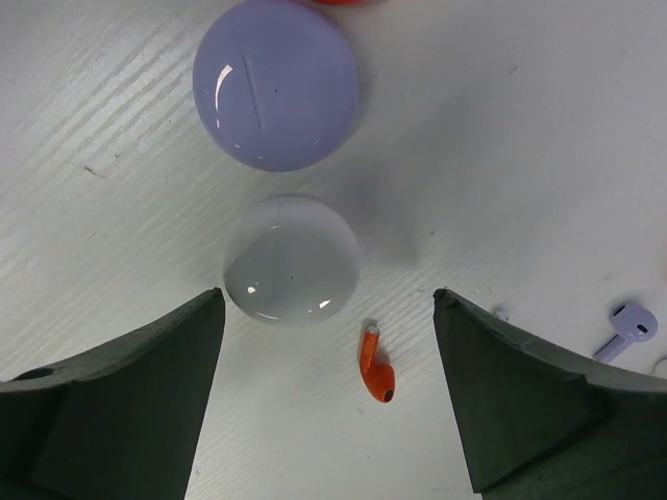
> In a left-right flipped copy of this picture, which side would the red earbud near (x=375, y=367) be on relative to the purple earbud near (x=625, y=328), left or right? Format: JSON
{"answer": "right"}
> Would sliding the purple earbud near (x=625, y=328) a little leftward in the image bring it nearer to the red earbud near (x=375, y=367)? Format: JSON
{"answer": "yes"}
